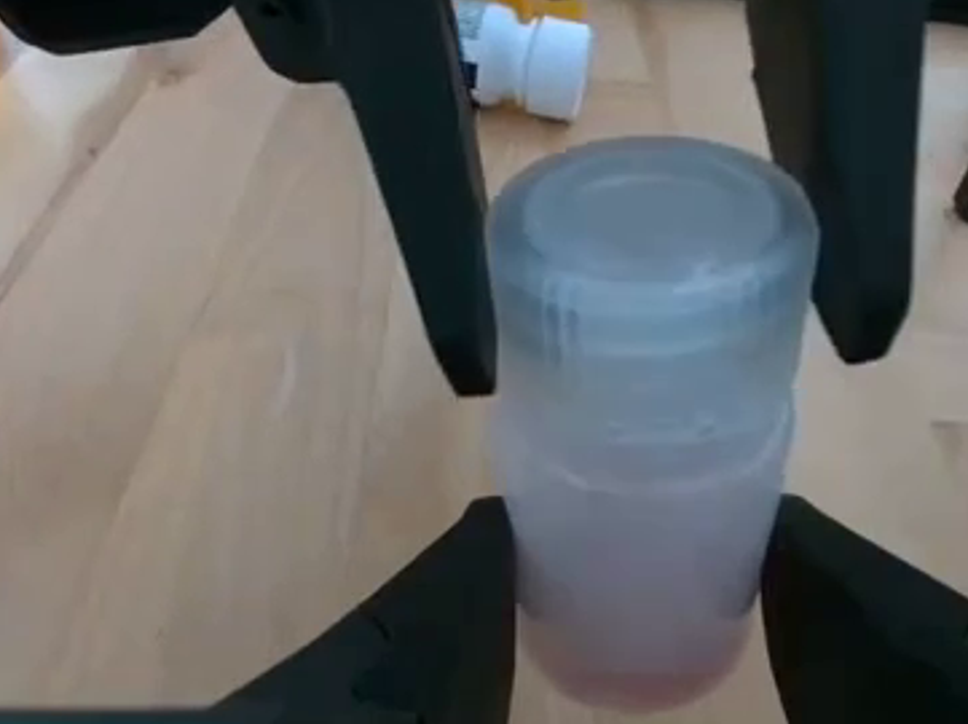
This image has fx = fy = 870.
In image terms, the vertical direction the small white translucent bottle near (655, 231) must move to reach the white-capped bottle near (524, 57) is up.
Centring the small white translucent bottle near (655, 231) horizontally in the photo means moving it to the left.
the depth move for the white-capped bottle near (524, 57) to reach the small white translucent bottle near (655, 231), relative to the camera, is closer
